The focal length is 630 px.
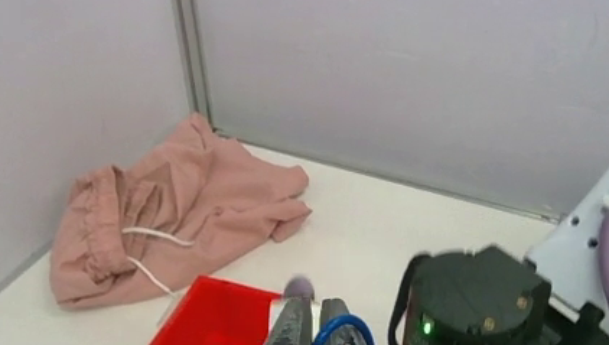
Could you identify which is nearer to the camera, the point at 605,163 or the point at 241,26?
the point at 605,163

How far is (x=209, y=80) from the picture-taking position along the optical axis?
1113 mm

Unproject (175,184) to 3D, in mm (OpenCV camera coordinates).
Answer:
(-177, 17, 868)

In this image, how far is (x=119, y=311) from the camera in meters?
0.75

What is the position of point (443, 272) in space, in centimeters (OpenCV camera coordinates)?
(6.6, 4.7, 29.1)

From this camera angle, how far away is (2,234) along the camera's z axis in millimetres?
811

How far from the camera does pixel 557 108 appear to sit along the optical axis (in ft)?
2.80

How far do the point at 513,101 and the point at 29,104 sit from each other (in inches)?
25.49

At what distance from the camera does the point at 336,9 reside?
929 millimetres

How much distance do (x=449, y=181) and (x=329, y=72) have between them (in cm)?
25.6

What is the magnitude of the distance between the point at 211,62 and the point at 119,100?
0.19 metres

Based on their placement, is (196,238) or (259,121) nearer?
(196,238)

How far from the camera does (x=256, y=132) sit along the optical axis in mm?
1126

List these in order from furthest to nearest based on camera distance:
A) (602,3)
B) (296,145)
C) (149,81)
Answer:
(296,145), (149,81), (602,3)

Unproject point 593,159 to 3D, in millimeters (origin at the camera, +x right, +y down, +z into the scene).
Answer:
(409, -18, 869)

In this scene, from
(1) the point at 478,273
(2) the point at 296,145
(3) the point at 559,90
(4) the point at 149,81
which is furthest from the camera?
(2) the point at 296,145

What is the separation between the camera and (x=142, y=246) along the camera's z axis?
78.8 cm

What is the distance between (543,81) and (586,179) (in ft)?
0.54

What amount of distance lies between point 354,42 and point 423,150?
0.20m

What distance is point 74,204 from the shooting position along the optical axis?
2.665 ft

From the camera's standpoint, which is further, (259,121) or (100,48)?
(259,121)

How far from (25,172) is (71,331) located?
0.23 m

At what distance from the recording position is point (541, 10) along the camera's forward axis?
2.624ft
